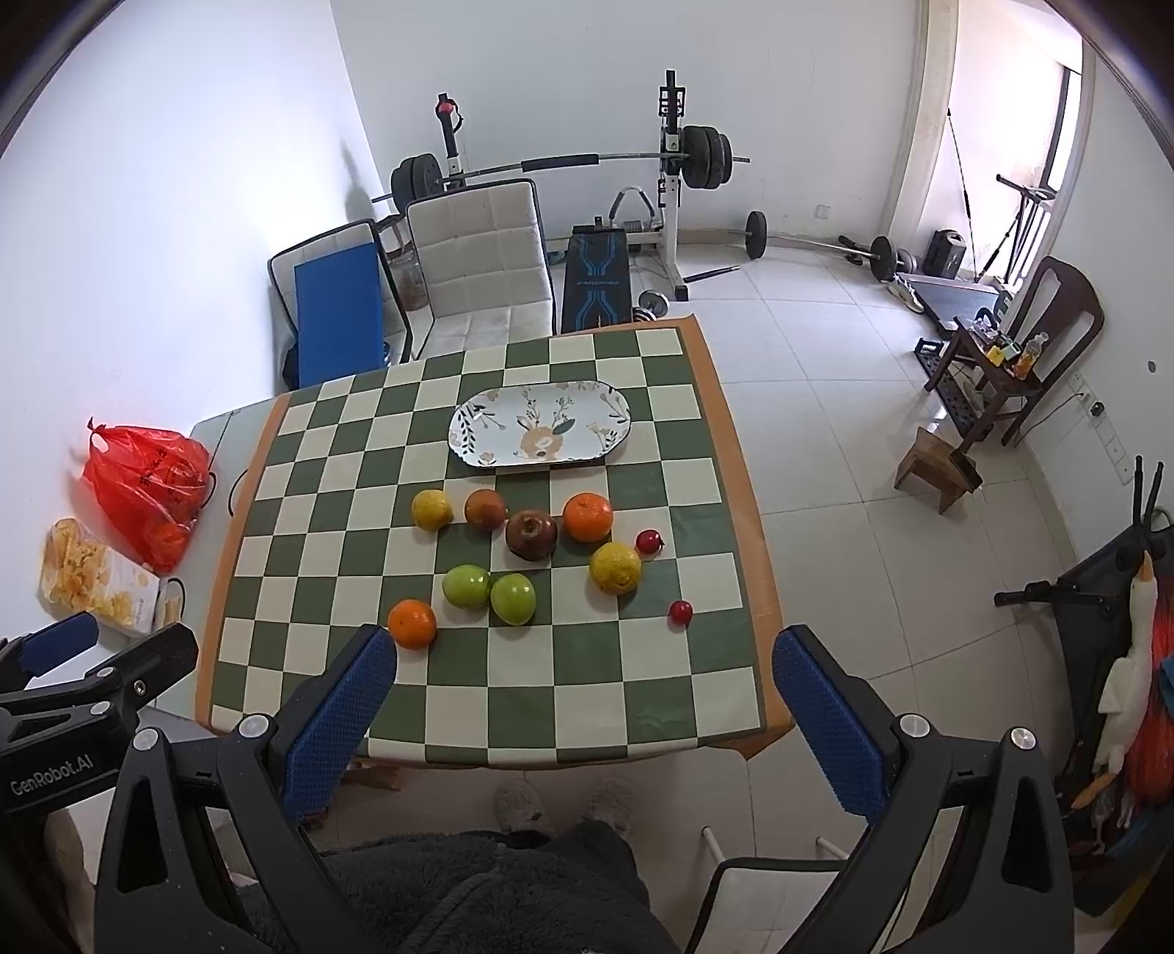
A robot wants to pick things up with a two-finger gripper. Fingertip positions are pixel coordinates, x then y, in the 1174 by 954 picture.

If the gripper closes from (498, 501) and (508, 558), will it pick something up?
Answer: No

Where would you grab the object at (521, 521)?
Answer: [[503, 536], [564, 540]]

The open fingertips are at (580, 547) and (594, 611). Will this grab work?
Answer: No

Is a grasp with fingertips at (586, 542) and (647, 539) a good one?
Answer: No

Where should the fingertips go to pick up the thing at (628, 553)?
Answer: [[583, 574], [646, 570]]

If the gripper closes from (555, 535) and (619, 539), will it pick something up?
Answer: No

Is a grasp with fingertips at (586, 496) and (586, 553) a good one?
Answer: Yes

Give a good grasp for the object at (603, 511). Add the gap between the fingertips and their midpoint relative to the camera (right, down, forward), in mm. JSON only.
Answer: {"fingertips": [[558, 514], [619, 532]], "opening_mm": 81, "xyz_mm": [6, 33, 566]}

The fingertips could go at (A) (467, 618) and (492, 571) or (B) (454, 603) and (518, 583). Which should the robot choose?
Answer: A

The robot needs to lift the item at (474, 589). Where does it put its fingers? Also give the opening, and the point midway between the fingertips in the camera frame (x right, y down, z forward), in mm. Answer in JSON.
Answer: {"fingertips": [[484, 621], [501, 566]], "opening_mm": 72, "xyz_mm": [-109, 115, 528]}

